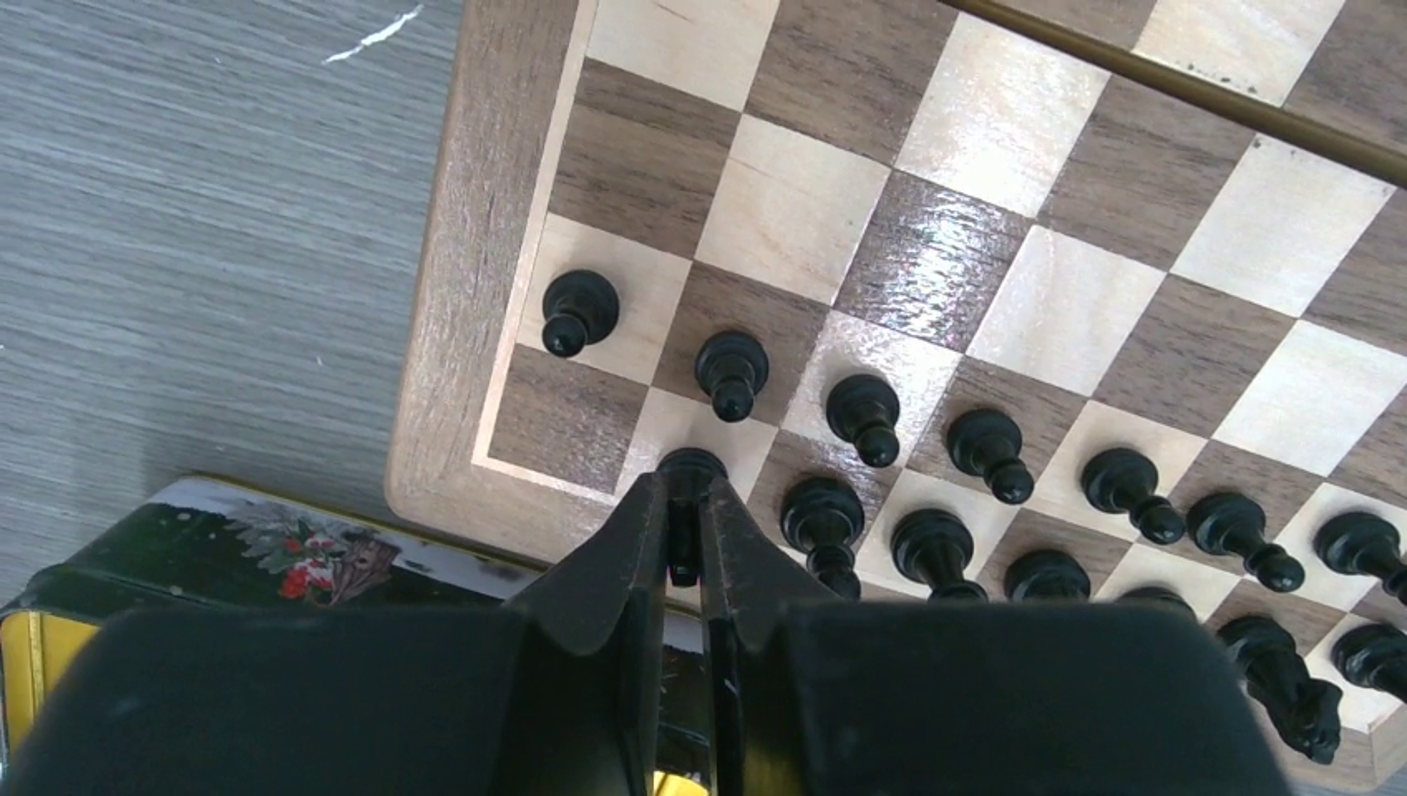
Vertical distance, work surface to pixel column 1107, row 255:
3 centimeters
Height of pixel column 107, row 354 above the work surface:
0 centimeters
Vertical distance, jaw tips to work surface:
4 centimeters
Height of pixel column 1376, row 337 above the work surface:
3 centimeters
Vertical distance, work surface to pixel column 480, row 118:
3 centimeters
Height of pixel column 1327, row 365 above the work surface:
3 centimeters
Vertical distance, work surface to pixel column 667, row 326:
3 centimeters
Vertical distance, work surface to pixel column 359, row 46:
0 centimeters
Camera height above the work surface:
17 centimeters
